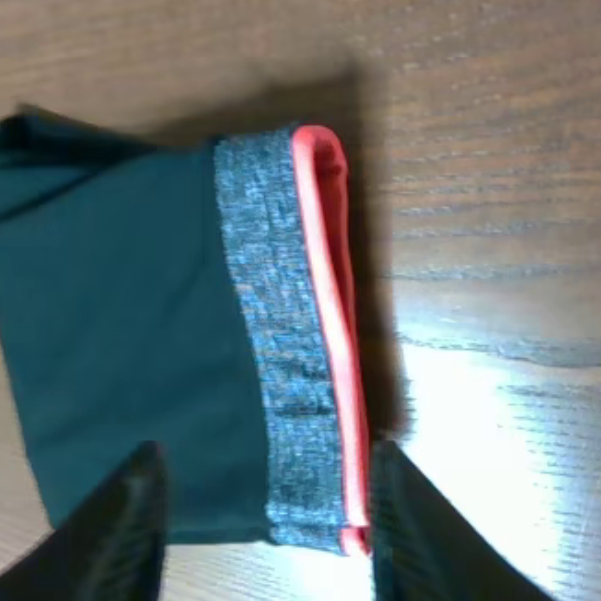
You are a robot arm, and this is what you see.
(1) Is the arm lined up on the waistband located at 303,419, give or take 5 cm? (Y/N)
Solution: N.
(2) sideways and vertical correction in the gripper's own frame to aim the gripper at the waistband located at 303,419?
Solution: 0.014 m right; 0.091 m down.
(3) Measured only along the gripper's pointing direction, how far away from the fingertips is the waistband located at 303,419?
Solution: 0.131 m forward.
